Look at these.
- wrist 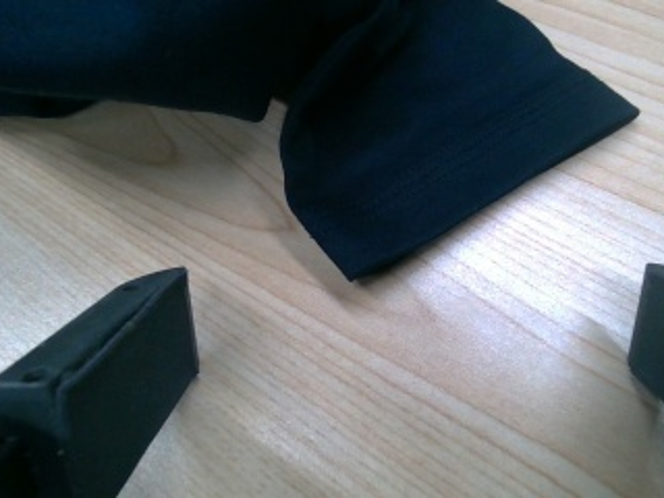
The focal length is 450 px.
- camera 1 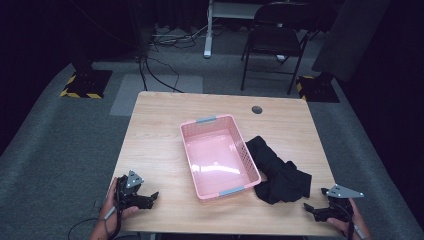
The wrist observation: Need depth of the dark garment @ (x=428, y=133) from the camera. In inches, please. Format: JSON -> {"answer_in": 4.8}
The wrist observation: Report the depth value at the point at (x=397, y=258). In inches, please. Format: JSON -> {"answer_in": 4.1}
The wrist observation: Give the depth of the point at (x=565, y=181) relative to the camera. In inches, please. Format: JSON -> {"answer_in": 4.5}
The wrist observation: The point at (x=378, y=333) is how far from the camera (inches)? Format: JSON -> {"answer_in": 4.0}
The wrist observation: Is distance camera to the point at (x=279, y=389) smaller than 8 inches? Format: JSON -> {"answer": true}
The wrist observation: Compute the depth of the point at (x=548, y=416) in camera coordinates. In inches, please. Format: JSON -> {"answer_in": 3.5}
